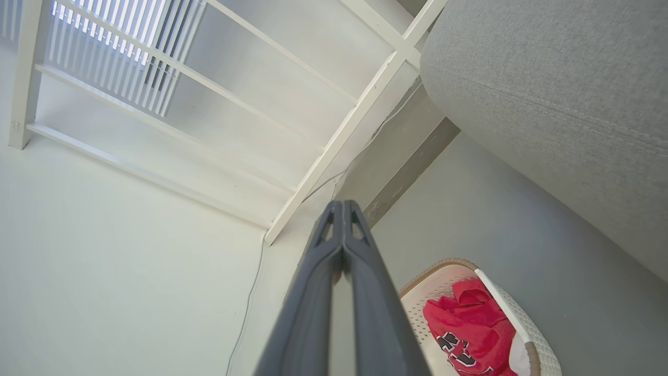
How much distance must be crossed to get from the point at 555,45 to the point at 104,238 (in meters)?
1.139

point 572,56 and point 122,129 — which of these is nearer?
point 572,56

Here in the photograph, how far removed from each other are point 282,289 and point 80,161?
0.837 meters

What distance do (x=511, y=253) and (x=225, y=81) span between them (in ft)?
3.339

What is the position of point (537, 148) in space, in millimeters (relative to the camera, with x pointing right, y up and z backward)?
(198, 38, -245)

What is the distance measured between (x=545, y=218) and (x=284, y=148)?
917mm

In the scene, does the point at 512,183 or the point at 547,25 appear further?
the point at 512,183

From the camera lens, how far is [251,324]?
3.235 feet

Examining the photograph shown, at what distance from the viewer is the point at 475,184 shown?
61.6cm

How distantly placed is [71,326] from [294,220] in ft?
2.594

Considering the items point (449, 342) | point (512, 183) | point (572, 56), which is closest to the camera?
point (572, 56)

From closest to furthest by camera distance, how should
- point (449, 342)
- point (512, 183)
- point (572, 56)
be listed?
point (572, 56) < point (449, 342) < point (512, 183)

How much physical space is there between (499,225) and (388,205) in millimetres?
365

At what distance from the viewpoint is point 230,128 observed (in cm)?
103.7

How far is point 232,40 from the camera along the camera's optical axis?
34.64 inches

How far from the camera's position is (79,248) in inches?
30.07

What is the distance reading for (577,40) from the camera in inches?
7.60

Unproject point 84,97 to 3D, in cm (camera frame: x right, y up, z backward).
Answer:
(-82.9, 29.5, -80.8)

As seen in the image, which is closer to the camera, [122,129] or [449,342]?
[449,342]

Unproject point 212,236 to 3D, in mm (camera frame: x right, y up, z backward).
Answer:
(-457, -188, -954)

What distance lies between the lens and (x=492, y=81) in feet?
0.918

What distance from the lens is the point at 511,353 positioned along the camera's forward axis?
34.0 cm

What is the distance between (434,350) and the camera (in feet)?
1.669
